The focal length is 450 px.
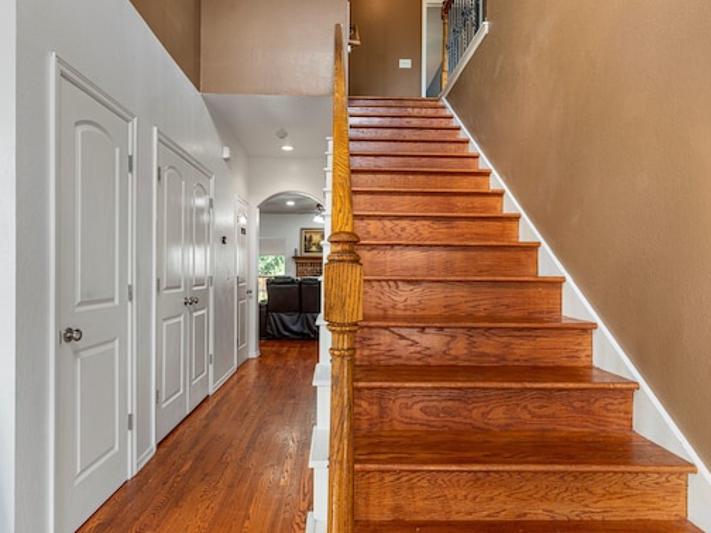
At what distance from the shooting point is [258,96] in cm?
377

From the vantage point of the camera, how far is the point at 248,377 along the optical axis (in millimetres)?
4568

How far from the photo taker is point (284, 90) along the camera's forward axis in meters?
3.78

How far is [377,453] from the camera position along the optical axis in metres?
1.36

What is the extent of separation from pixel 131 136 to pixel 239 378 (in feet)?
9.26

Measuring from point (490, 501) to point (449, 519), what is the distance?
0.43 feet

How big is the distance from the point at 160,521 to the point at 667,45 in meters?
2.66

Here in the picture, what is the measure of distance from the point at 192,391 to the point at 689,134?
10.9 ft

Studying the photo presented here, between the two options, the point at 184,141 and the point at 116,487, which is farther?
the point at 184,141

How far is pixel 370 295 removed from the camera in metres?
2.04

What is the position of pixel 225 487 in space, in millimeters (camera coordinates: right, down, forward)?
(-665, 1121, 2267)

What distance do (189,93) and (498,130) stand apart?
2.25m

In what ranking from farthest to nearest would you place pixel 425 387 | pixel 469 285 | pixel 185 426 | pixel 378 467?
pixel 185 426, pixel 469 285, pixel 425 387, pixel 378 467

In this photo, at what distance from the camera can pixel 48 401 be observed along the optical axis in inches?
66.0

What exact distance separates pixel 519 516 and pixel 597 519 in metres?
0.23

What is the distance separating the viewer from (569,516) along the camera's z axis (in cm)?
135

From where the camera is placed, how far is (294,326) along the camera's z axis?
6.89m

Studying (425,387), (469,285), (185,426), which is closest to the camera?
(425,387)

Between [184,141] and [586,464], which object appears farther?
[184,141]

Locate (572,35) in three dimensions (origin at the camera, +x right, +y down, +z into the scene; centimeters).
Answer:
(100, -107, 212)

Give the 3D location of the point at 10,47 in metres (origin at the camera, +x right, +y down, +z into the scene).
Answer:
(-1.18, -0.75, 1.50)

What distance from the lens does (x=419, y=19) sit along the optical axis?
21.7 feet

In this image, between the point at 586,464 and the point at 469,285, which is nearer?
the point at 586,464
